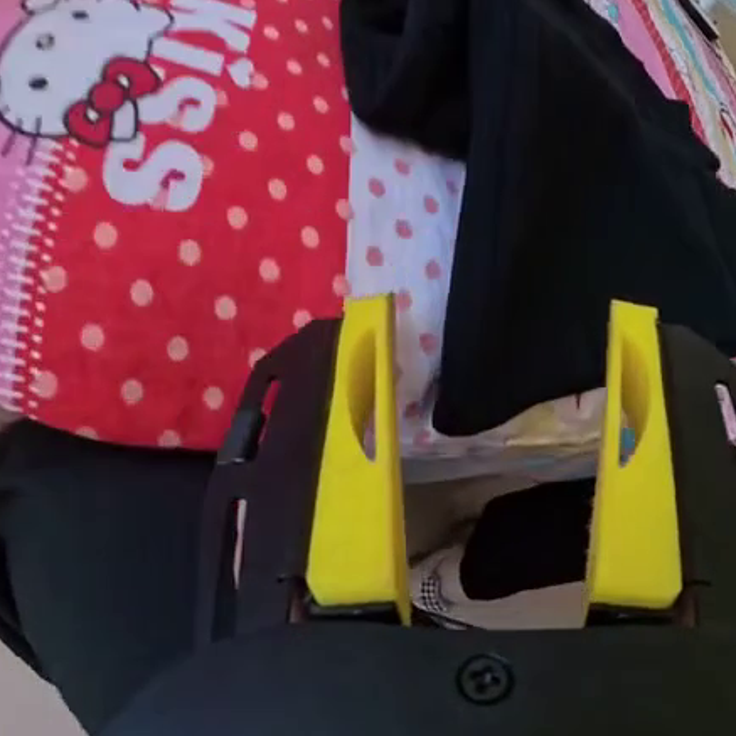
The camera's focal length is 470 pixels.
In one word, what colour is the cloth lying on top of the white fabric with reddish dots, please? Black
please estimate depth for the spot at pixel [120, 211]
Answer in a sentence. The camera is separated from the spot at pixel [120, 211] by 148 mm.
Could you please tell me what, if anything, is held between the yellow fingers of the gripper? Nothing appears to be held
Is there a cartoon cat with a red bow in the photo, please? Yes, a cartoon cat with a red bow is printed on the fabric.
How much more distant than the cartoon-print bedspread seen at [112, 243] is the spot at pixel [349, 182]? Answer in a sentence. The extra depth of the spot at pixel [349, 182] over the cartoon-print bedspread seen at [112, 243] is 47 mm.
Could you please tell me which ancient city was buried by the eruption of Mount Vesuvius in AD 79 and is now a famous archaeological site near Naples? Pompeii
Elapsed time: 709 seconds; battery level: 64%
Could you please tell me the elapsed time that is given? The elapsed time given is 709 seconds.
